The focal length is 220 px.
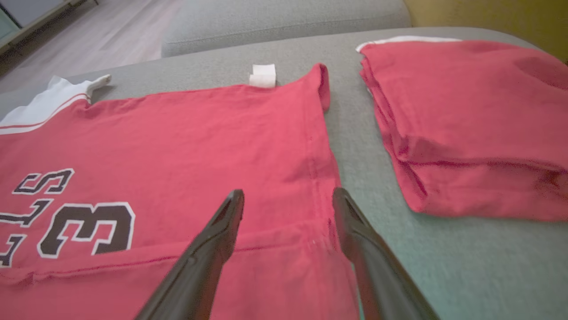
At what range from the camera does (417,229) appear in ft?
0.436

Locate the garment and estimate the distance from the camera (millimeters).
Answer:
(177, 134), 196 millimeters

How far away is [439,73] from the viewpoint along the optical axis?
0.158m

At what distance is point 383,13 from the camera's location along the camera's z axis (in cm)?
40.7

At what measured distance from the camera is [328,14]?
410 mm

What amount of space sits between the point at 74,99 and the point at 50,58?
2.019 meters

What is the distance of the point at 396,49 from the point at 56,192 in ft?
1.043

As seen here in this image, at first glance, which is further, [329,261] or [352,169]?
[352,169]

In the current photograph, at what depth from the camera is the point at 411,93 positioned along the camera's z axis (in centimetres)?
15.9

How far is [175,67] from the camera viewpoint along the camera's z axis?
287mm

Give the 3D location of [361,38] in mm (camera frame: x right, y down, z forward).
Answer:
(104, -188, 291)

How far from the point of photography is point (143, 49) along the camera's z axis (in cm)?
126.5

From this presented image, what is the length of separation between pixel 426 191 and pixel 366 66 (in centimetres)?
12.2

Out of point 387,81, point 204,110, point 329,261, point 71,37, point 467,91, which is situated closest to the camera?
point 329,261

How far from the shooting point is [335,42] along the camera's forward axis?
0.928ft

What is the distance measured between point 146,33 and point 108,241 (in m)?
1.790

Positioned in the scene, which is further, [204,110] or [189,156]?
[204,110]

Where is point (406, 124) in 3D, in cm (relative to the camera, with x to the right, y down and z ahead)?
(8.3, -3.6, 14.8)
